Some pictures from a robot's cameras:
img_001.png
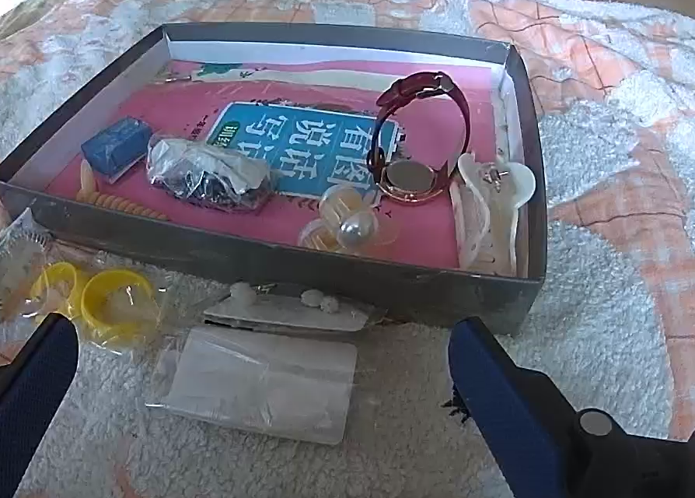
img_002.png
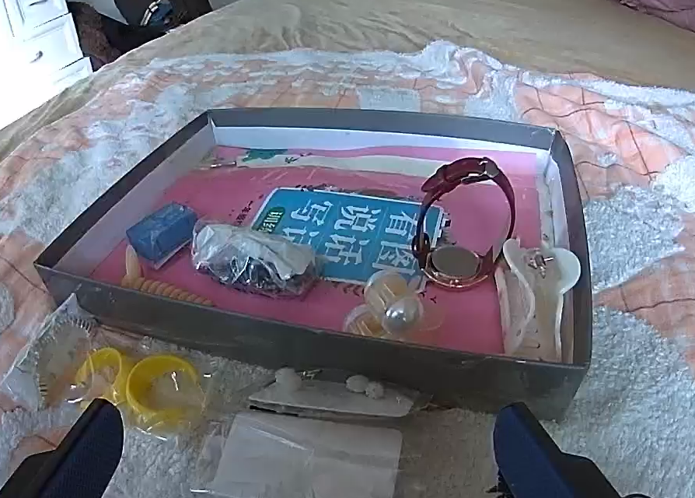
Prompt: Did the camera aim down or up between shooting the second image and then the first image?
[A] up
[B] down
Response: [B]

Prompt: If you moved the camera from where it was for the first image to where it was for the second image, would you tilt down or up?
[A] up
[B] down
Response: [A]

